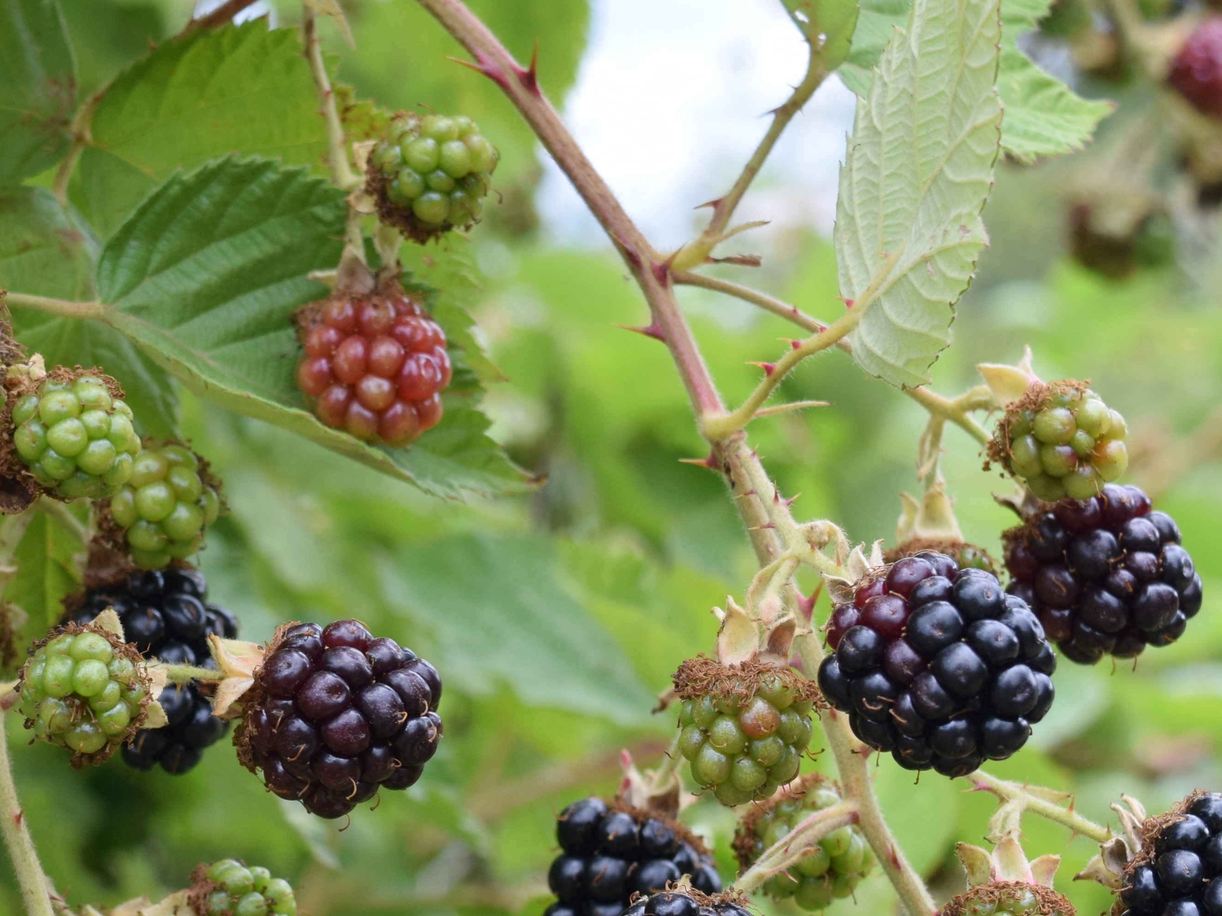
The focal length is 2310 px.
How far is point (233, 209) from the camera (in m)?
0.23
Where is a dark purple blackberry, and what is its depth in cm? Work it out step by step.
Pixel: (939, 667)
Edges: (834, 617), (1041, 713)
Apparent span = sqrt((1041 - 834)^2 + (713 - 617)^2) = 228 px
Actual span ≈ 2.0 cm
Depth = focal length * actual span / apparent span = 2310 * 2.0 / 228 = 20.3 cm
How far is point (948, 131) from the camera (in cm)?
20.7
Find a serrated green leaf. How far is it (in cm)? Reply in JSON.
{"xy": [928, 142], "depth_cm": 21.0}
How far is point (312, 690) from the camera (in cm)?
20.9
